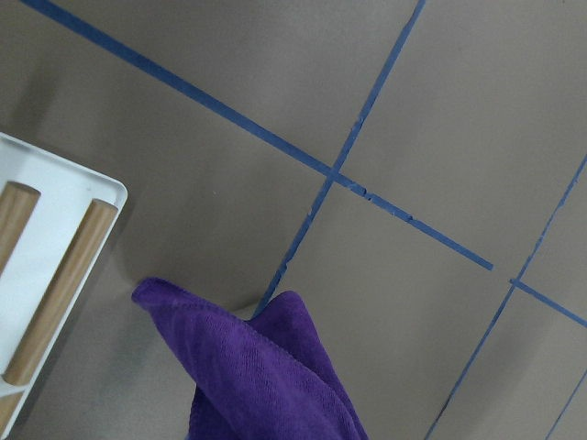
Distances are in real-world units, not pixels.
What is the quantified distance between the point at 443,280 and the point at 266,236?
281 millimetres

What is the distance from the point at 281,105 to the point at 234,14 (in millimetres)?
85

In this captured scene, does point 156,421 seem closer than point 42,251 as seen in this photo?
No

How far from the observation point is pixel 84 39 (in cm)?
30.7

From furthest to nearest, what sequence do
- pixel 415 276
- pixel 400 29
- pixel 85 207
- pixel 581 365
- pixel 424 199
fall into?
pixel 581 365 > pixel 415 276 > pixel 424 199 > pixel 400 29 > pixel 85 207

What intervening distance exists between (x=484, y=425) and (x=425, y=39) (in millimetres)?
656

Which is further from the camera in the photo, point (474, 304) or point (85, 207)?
point (474, 304)

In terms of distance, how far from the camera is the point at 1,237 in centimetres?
20.2

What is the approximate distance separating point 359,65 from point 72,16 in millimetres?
250

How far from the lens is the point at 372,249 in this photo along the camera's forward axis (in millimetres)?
499

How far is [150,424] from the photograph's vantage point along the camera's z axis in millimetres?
431

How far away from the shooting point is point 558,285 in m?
0.719

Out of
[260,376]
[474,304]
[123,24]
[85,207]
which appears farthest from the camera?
[474,304]

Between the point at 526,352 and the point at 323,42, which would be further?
the point at 526,352

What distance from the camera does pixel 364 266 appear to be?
0.502m

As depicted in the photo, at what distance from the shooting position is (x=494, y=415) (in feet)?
2.469

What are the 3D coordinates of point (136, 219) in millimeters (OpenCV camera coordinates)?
(-134, -3, 364)

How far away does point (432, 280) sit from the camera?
1.856 feet

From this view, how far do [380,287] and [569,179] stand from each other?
36.1cm

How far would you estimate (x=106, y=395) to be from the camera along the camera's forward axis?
0.399m

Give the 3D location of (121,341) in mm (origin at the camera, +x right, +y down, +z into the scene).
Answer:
(-158, 109, 391)

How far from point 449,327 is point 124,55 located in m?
0.536

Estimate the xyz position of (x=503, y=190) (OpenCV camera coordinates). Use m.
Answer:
(0.284, -0.044, 0.578)
